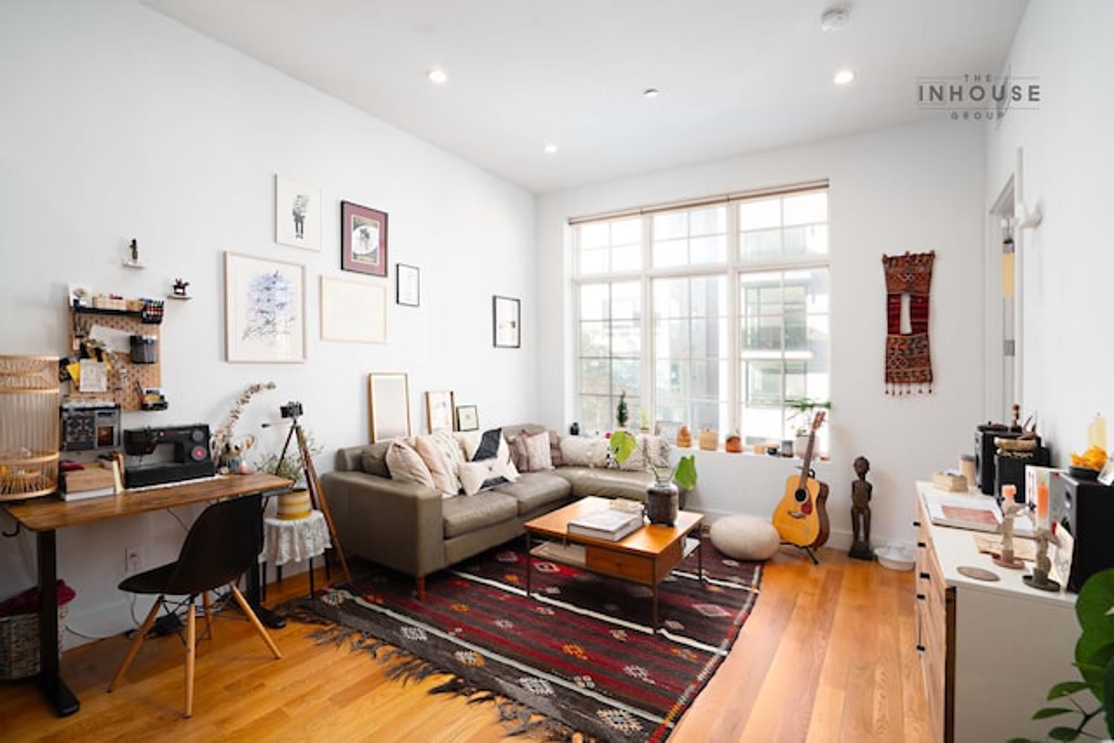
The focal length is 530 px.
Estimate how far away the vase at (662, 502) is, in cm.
307.7
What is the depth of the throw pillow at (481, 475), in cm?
377.9
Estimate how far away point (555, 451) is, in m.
4.799
